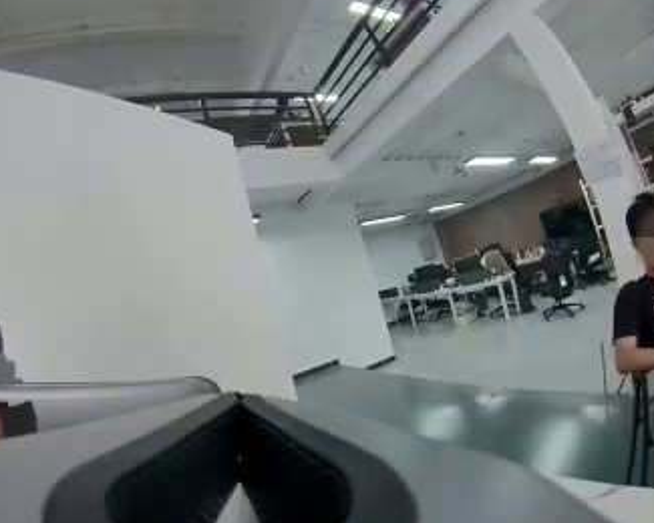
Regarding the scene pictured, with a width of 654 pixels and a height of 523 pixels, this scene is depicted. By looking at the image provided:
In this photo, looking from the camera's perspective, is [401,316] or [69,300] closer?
[69,300]

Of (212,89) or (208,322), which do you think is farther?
(212,89)

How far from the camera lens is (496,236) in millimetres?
6312

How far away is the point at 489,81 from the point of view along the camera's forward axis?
2.64 m

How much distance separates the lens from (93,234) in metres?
0.96

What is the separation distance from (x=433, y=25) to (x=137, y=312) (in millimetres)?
2694

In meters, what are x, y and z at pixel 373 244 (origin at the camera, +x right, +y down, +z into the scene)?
(0.861, -0.313, 5.759)

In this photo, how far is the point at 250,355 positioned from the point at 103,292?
647 mm

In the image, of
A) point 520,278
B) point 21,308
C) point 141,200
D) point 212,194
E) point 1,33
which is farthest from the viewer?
point 520,278

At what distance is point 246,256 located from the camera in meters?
1.30

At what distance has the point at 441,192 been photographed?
6.10m

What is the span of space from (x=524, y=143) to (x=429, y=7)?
3260mm

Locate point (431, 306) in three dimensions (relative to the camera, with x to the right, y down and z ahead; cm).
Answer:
(224.4, 95.5, 659.6)

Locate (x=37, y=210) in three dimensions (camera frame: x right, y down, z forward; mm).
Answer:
(-1123, -203, 846)

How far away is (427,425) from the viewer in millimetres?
2116

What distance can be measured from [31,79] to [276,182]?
2467 millimetres

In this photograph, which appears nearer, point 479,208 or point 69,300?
point 69,300

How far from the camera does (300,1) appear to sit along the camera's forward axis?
11.136 ft

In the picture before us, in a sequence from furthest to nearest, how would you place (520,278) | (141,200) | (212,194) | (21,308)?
1. (520,278)
2. (212,194)
3. (141,200)
4. (21,308)

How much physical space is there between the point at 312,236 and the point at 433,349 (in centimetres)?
245.2

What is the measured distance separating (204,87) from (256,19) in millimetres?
2083

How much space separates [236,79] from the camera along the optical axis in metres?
5.57

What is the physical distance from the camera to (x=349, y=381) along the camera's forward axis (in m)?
3.61
